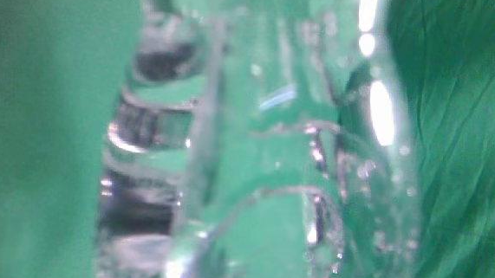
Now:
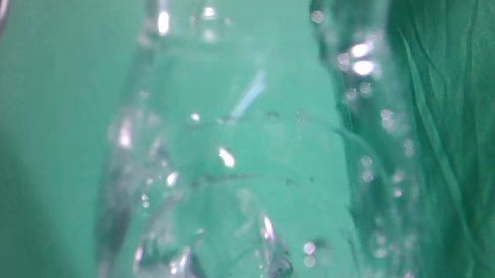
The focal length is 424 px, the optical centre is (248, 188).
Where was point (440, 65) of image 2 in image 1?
[426, 142]
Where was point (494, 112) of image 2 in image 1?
[453, 202]
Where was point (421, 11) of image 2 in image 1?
[430, 88]
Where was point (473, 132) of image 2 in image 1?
[429, 211]
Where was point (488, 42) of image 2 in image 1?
[473, 141]
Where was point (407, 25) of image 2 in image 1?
[413, 94]
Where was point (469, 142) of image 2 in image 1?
[422, 219]
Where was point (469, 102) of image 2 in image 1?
[436, 184]
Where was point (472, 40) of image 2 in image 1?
[461, 132]
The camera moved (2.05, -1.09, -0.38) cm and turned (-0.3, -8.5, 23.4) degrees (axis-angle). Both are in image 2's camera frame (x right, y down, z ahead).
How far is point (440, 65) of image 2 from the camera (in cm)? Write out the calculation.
Match in image 1: (426, 142)
Lens distortion: small
With the camera's turn undone = (426, 142) rotated by (0.3, 8.5, -23.4) degrees = (467, 51)
Shift in x = 467 − 440 = 27 px
Pixels from centre = 467 − 248 = 219 px
Depth = (focal length × move right − pixels from centre × move ahead) ÷ shift = (424 × 2.05 − 219 × (-0.38)) ÷ 27 = (869.2 − (-83.22)) ÷ 27 = 952.42 ÷ 27 = 35.3 cm
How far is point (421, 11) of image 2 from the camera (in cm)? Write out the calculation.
Match in image 1: (430, 88)
Lens distortion: small
With the camera's turn undone = (430, 88) rotated by (0.3, 8.5, -23.4) degrees = (447, -3)
Shift in x = 447 − 421 = 26 px
Pixels from centre = 447 − 248 = 199 px
Depth = (focal length × move right − pixels from centre × move ahead) ÷ shift = (424 × 2.05 − 199 × (-0.38)) ÷ 26 = (869.2 − (-75.62)) ÷ 26 = 944.82 ÷ 26 = 36.3 cm
